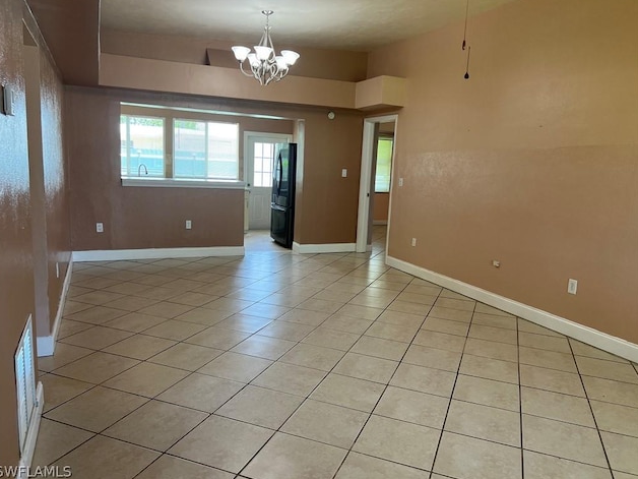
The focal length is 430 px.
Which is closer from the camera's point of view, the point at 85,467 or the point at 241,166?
the point at 85,467

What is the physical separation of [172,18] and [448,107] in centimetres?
322

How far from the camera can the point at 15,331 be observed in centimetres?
162

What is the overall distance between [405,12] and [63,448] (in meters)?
4.62

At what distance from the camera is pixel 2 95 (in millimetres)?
1415

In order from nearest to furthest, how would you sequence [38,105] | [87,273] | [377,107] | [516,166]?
[38,105]
[516,166]
[87,273]
[377,107]

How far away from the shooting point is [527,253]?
3961 millimetres

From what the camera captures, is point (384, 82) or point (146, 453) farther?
point (384, 82)

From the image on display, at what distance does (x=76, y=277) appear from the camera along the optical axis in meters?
4.68

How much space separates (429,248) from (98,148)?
4.20 m

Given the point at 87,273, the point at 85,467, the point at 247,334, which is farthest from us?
the point at 87,273

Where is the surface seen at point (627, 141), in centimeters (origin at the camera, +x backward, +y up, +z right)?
(-314, 70, 223)

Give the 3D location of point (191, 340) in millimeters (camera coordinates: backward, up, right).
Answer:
(-3153, -732, -929)

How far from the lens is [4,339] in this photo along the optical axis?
145cm

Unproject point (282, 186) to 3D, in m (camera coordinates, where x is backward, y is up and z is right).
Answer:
(-6.99, 0.85, -0.58)

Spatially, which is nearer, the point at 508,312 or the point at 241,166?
the point at 508,312

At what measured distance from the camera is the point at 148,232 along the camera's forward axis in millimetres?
5626

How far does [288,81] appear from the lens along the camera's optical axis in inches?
224

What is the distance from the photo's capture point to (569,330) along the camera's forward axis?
3585mm

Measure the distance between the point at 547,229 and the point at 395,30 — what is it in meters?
2.94

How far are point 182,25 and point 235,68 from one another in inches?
31.7

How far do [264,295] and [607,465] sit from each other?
305 cm

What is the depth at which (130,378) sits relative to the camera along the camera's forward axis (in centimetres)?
255
